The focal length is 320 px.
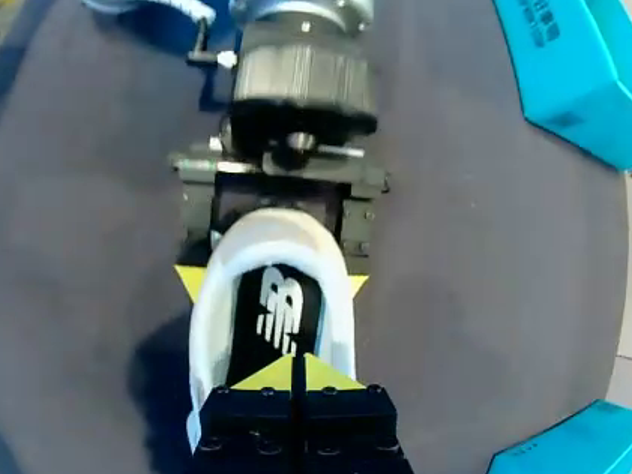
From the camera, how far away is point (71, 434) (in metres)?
0.185

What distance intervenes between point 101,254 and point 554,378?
0.524 meters

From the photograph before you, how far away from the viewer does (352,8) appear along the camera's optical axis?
152 millimetres

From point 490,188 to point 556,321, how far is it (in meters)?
0.197

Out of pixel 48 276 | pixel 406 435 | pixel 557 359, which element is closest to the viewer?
pixel 48 276

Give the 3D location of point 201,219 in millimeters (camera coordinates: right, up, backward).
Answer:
(-66, 10, -176)

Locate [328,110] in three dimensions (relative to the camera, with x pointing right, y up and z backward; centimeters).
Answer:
(0.5, 4.7, -11.2)

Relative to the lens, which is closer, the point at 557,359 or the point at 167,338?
the point at 167,338

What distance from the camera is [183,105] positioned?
0.224 m

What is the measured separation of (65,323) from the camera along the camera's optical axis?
0.195m

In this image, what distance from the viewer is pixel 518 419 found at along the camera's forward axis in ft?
0.930

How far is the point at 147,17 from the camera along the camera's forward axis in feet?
0.713

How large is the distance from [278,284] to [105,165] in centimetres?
17.0

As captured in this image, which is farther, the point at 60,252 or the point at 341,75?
the point at 60,252

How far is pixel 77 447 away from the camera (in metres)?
0.185

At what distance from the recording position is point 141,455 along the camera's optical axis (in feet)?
0.658

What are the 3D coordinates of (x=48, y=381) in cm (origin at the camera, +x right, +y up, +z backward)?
(-23.9, -13.1, -18.5)

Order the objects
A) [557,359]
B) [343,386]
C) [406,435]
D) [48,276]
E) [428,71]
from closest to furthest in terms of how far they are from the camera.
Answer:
[343,386] → [48,276] → [406,435] → [428,71] → [557,359]

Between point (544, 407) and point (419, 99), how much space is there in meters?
0.412

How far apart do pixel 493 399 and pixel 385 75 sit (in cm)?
35.1

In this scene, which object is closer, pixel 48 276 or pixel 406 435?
pixel 48 276

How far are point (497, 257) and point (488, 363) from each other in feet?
0.360

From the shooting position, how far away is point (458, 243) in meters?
0.267
